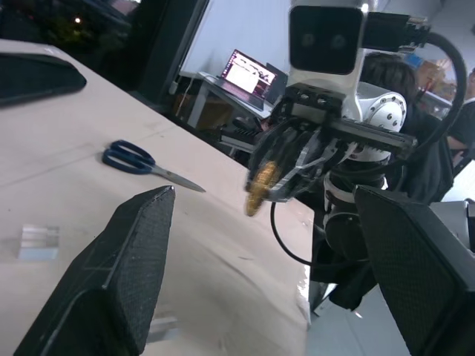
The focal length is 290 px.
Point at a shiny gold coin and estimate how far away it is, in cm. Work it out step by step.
Pixel: (264, 181)
Edges: (245, 210), (275, 164)
Size in the image = √((275 - 245)² + (210 - 164)²) = 55 px
Real size ≈ 2.4 cm
Distance from the camera = focal length · real size / size in the image = 290 · 2.4 / 55 = 12.7 cm
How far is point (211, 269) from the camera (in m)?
0.36
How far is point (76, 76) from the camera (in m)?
0.59
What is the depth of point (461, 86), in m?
0.18
